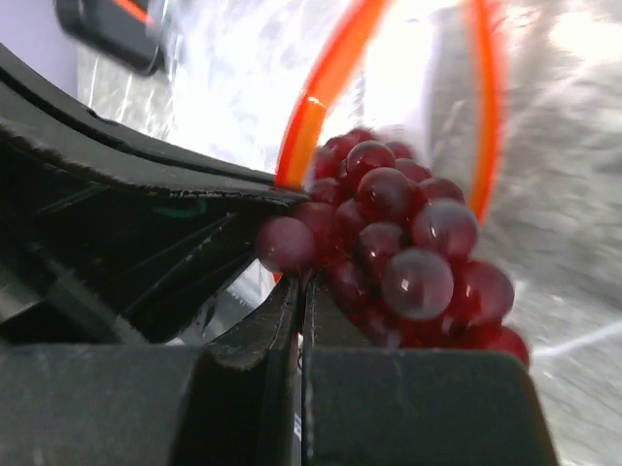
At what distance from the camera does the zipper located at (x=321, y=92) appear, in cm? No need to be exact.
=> Around 12 centimetres.
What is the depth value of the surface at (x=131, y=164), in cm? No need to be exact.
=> Depth: 10 centimetres.
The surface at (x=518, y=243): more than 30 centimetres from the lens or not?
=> No.
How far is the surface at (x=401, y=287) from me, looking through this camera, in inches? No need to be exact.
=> Its depth is about 4 inches.
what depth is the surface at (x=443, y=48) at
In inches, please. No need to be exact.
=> It's 8 inches away.
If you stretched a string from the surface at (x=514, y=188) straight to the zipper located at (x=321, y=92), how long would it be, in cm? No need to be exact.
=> approx 13 centimetres
